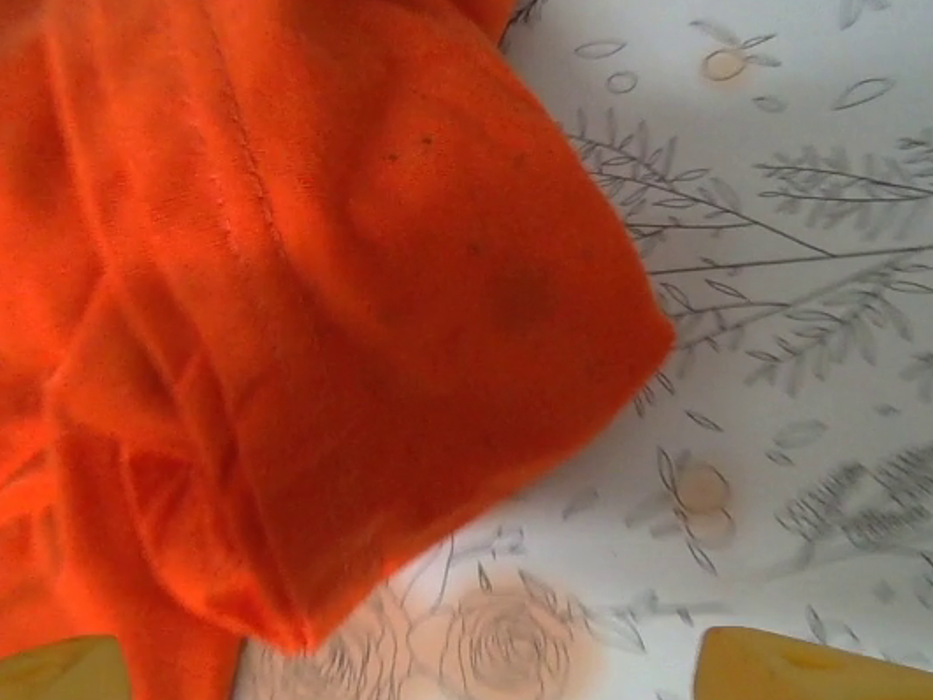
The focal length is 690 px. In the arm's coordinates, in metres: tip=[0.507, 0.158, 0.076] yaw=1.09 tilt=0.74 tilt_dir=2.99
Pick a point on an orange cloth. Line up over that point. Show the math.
Orange cloth: at (232, 280)
Going straight down, the gripper lands at: (485, 632)
Offset right in the image ≈ -0.023 m
Offset up in the image ≈ 0.056 m
Image right, in the arm's axes = (cos(yaw), sin(yaw)) = (cos(1.09), sin(1.09)) = (0.462, 0.887)
Image up, in the arm's axes = (-sin(yaw), cos(yaw)) = (-0.887, 0.462)
Move = offset right × image right + offset up × image up = -0.023 × (0.462, 0.887) + 0.056 × (-0.887, 0.462) = (-0.060, 0.005) m
Goal = tip + move = (0.507, 0.158) + (-0.060, 0.005) = (0.447, 0.163) m
Length of the move = √((-0.060)² + 0.005²) = 0.060 m
Lined up already (within 0.02 m)? 0.060 ≥ 0.02, so no
